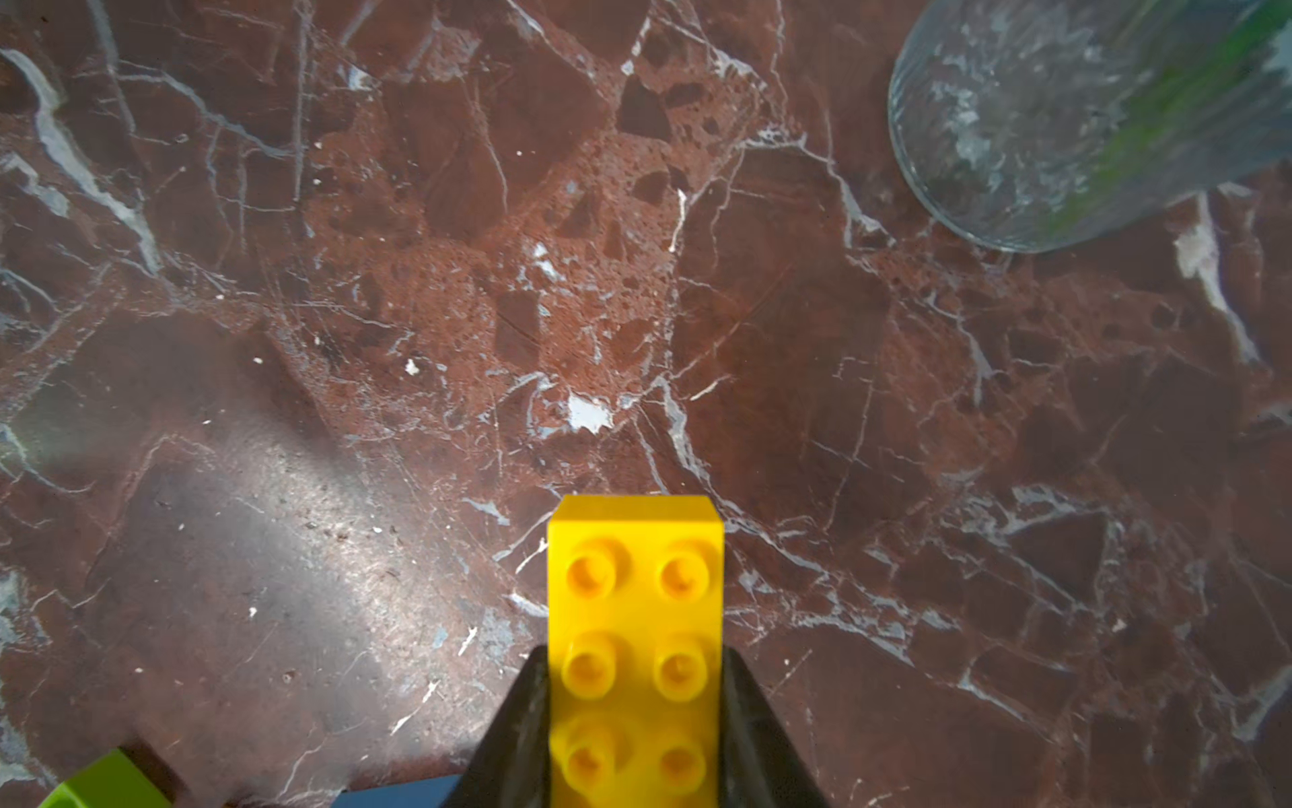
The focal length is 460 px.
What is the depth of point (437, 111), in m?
0.203
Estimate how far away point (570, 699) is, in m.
0.082
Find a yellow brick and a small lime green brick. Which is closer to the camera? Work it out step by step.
Yellow brick: pixel (634, 551), depth ≈ 8.2 cm
Small lime green brick: pixel (110, 784), depth ≈ 17.4 cm
Comparison: 8.2 < 17.4
Answer: yellow brick
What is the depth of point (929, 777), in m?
0.196
